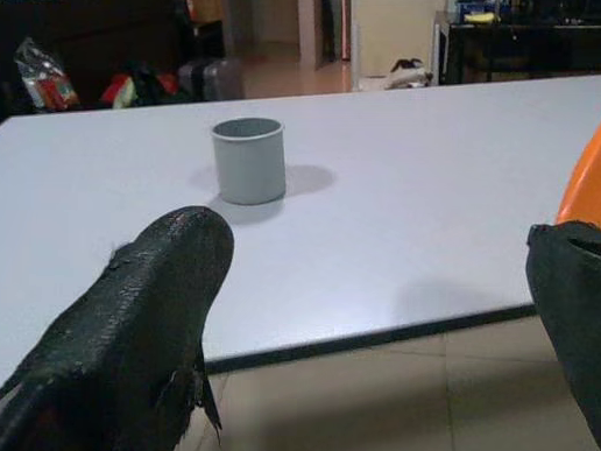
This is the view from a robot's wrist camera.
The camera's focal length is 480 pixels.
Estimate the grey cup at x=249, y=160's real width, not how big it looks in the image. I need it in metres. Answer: 0.068 metres
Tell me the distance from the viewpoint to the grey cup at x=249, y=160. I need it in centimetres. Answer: 46.4 centimetres
